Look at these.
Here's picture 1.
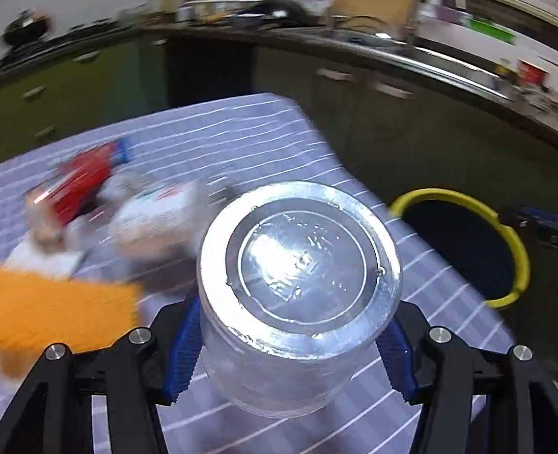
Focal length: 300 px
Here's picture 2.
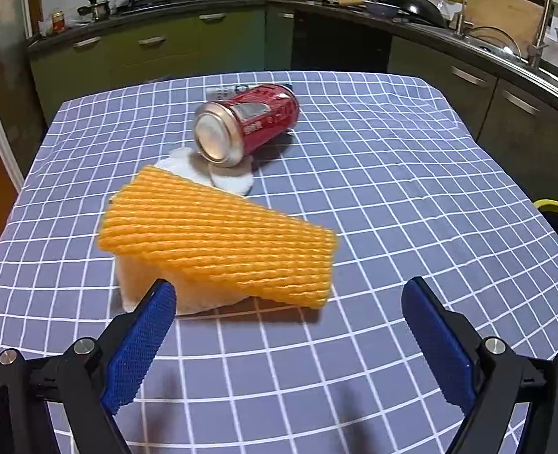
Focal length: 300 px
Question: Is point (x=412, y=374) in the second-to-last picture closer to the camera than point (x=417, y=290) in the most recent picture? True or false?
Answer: true

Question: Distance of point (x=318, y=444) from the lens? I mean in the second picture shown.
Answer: roughly 12.9 centimeters

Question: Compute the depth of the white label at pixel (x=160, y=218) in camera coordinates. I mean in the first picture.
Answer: roughly 20.7 centimeters

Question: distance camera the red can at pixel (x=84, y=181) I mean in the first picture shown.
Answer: roughly 25.9 centimeters

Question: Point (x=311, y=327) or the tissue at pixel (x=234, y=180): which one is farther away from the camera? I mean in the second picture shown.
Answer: the tissue at pixel (x=234, y=180)

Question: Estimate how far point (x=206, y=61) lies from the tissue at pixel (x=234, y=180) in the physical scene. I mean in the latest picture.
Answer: roughly 139.1 centimeters

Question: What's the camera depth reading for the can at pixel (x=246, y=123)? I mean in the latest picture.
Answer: roughly 25.0 centimeters

